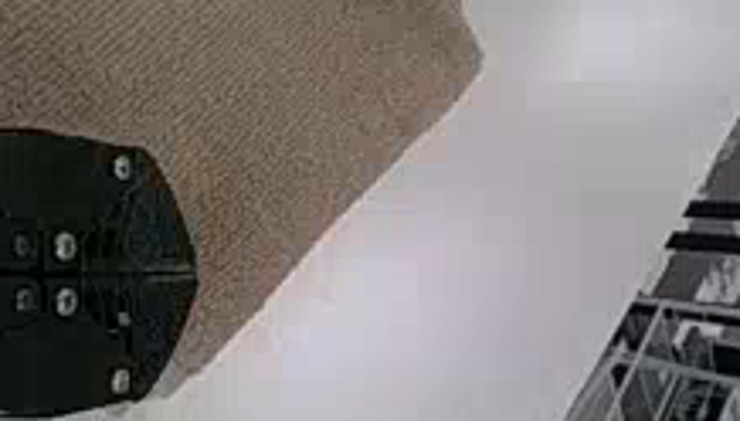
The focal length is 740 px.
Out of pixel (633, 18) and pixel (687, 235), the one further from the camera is pixel (687, 235).
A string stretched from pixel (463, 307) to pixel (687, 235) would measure 83 in.
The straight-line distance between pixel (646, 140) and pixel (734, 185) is 120 in.
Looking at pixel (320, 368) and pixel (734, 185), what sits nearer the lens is pixel (320, 368).
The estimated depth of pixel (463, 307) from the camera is 15 in.
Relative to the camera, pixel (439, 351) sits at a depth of 14 in.
